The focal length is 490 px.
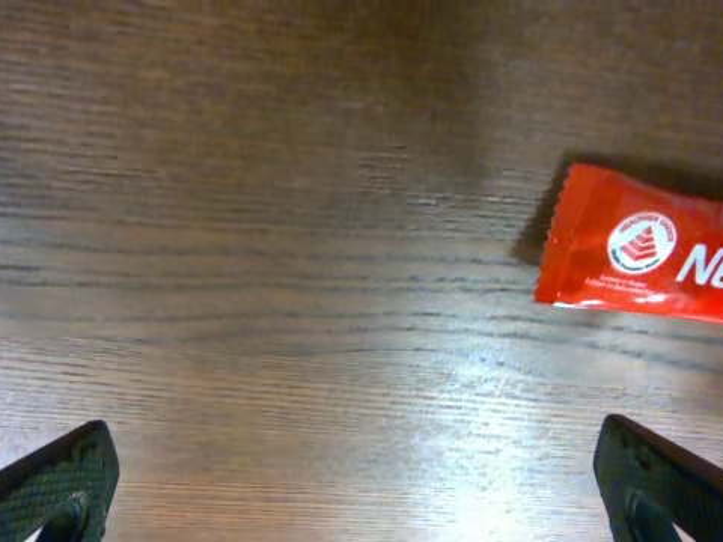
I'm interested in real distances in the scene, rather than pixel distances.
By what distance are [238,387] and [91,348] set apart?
0.129 feet

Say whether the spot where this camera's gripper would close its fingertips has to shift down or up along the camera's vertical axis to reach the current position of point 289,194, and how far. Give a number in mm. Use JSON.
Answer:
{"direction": "up", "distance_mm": 51}

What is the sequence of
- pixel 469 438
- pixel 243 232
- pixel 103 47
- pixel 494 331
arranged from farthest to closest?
pixel 469 438
pixel 494 331
pixel 243 232
pixel 103 47

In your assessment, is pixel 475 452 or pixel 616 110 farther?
pixel 475 452

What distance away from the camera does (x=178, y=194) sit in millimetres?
107

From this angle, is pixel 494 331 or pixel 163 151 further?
pixel 494 331

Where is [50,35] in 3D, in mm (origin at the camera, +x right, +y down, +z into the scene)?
(-58, -44, 90)

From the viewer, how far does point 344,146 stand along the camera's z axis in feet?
0.346

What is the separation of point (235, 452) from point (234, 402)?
21 millimetres

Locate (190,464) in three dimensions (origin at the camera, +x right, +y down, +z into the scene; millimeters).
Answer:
(-52, 59, 149)

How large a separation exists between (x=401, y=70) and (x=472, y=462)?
0.123 meters

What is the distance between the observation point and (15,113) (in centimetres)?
9.7

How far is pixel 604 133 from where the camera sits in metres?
0.108

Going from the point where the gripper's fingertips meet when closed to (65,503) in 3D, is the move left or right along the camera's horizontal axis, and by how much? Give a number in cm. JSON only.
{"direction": "left", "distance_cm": 4.7}

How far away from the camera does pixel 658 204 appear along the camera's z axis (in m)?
0.110

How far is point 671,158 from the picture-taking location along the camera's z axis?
11.3 cm

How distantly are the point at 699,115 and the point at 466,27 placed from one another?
58 mm

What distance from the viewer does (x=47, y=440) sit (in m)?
0.140

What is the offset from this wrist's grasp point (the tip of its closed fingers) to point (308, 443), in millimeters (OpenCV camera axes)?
(-15, 19, 54)

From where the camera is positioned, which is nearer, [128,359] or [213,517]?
[128,359]

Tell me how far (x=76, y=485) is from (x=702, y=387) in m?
0.170

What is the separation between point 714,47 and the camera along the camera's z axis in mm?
101

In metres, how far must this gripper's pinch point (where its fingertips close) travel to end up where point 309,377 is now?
0.043

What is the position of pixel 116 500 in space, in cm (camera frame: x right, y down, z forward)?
(-7.8, 7.4, 15.5)

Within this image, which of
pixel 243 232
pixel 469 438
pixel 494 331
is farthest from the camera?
pixel 469 438

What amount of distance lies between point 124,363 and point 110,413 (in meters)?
0.019

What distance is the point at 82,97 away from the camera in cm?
9.6
